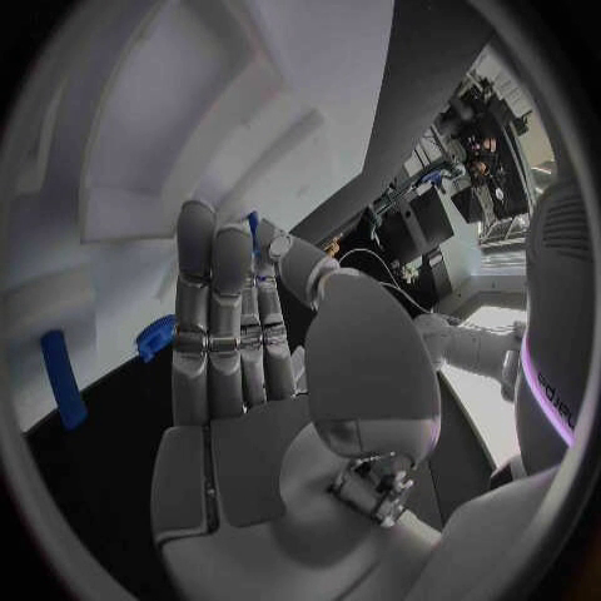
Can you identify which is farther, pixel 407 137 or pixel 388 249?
pixel 388 249

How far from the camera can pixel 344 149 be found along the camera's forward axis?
0.13 m

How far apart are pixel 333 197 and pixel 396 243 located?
1.04 metres

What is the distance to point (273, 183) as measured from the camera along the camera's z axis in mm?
112

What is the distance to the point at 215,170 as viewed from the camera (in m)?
0.07

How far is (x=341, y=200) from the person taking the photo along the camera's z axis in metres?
0.29

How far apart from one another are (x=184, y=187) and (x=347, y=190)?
0.27 m

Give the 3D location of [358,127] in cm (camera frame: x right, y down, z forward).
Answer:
(5.2, -11.4, 10.6)

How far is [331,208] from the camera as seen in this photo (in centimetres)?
30.0

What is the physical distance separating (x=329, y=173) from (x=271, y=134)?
0.338 feet

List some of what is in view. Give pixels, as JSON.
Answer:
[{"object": "blue peg", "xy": [60, 378]}]

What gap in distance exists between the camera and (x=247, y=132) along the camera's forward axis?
6.2 cm

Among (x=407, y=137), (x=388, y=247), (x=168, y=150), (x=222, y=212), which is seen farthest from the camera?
(x=388, y=247)

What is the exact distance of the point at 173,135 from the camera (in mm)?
40

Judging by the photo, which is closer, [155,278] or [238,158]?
[238,158]

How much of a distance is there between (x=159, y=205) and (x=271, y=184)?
0.253 ft

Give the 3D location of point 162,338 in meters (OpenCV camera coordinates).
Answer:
(-0.177, 0.041, 0.180)

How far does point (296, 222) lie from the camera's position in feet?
0.76
